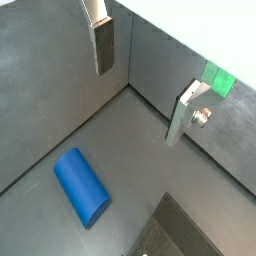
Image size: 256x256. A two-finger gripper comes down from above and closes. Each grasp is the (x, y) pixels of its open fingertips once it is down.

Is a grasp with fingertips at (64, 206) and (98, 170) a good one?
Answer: Yes

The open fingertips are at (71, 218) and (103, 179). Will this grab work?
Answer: Yes

